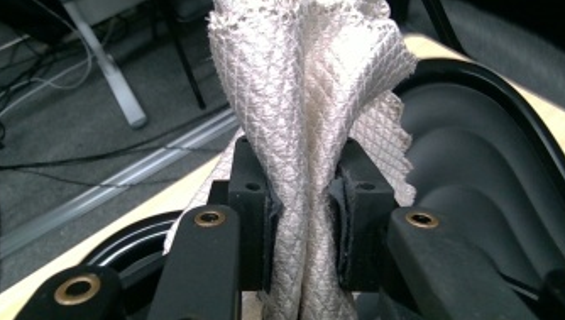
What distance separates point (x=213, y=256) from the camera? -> ~6.2 cm
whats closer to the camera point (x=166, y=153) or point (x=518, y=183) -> Point (x=518, y=183)
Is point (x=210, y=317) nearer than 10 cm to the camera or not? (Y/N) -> Y
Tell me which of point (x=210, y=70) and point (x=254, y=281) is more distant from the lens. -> Point (x=210, y=70)
